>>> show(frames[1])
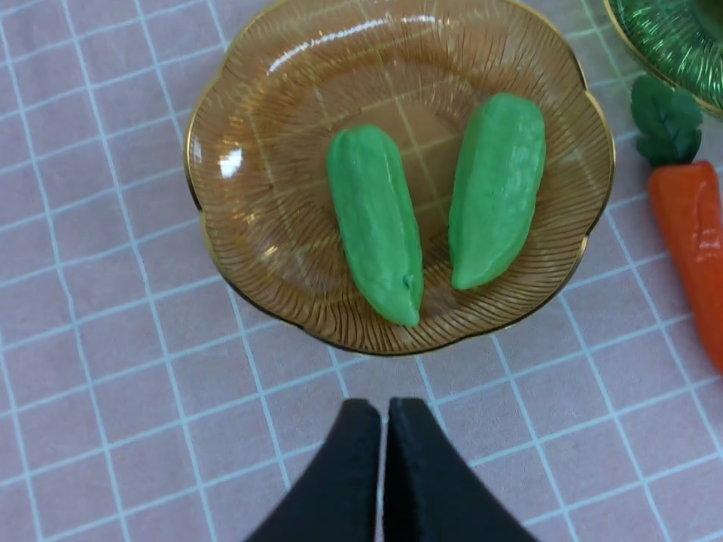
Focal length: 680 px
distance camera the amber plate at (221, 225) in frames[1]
40.4 cm
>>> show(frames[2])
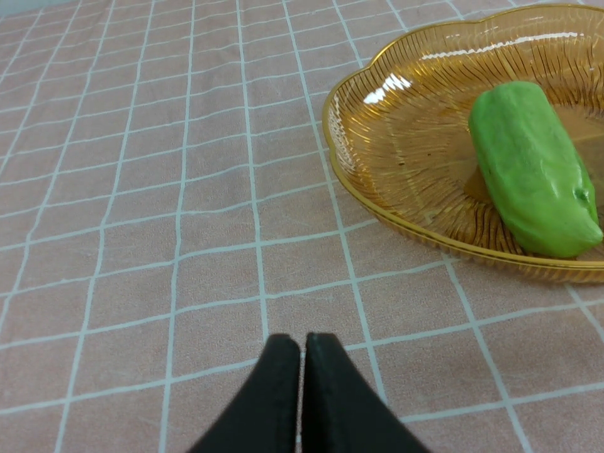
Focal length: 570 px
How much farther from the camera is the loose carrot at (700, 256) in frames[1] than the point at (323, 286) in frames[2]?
9.0 cm
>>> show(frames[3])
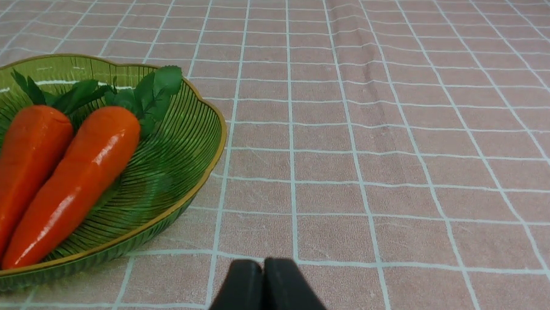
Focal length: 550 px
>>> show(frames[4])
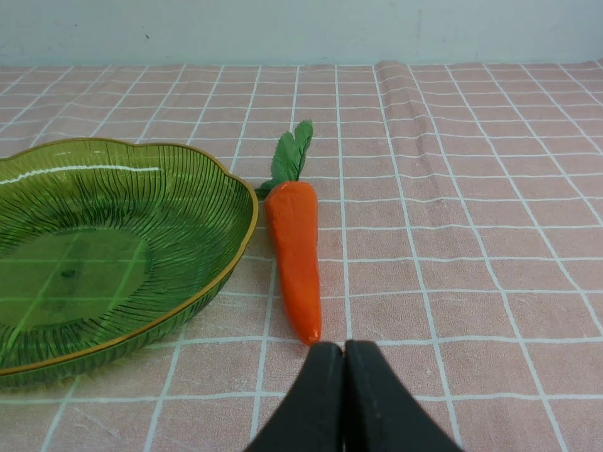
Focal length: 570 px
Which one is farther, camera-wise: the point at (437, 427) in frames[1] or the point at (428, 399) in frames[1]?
The point at (428, 399) in frames[1]
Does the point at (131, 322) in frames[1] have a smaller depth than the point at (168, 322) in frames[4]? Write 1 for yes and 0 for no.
0
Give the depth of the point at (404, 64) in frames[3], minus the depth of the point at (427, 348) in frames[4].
24.3 cm
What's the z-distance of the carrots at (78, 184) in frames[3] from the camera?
31.9 cm
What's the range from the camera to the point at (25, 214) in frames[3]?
30.4 cm
